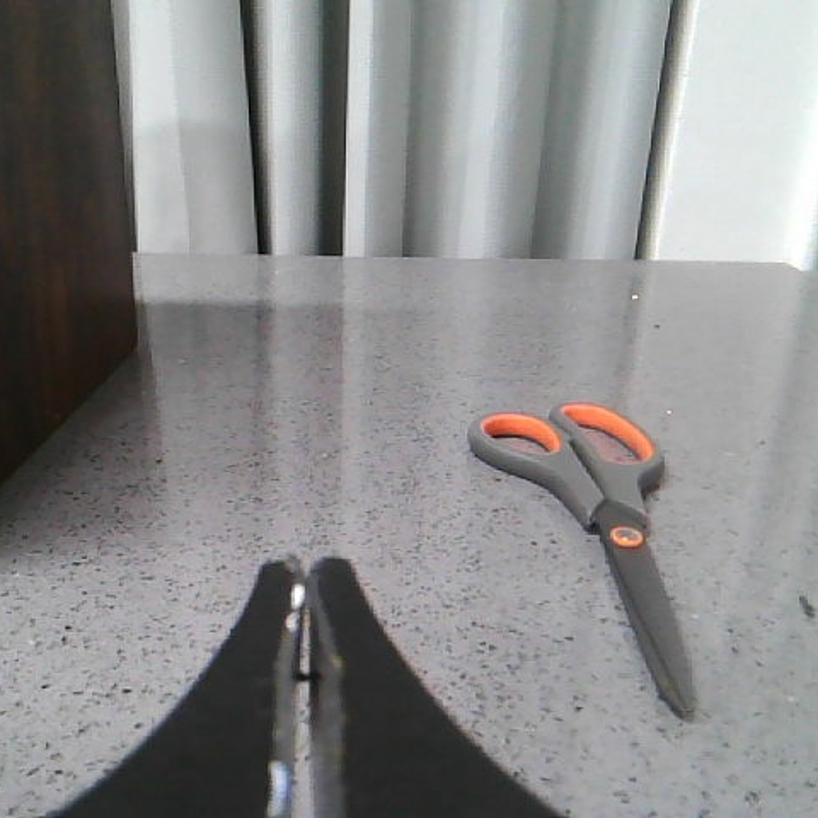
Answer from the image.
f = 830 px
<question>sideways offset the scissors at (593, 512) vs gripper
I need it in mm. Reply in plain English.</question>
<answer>Compared with the fingertips, the scissors at (593, 512) sits off to the side by 108 millimeters to the right.</answer>
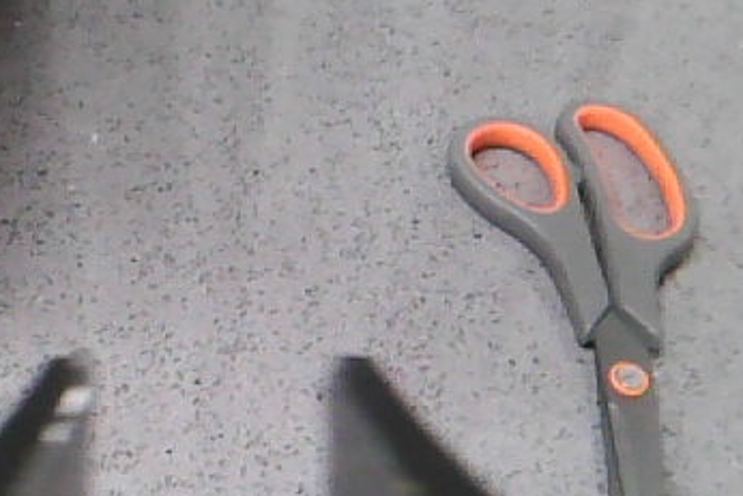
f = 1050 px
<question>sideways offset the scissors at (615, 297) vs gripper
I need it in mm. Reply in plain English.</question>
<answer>Compared with the fingertips, the scissors at (615, 297) sits off to the side by 122 millimeters to the right.</answer>
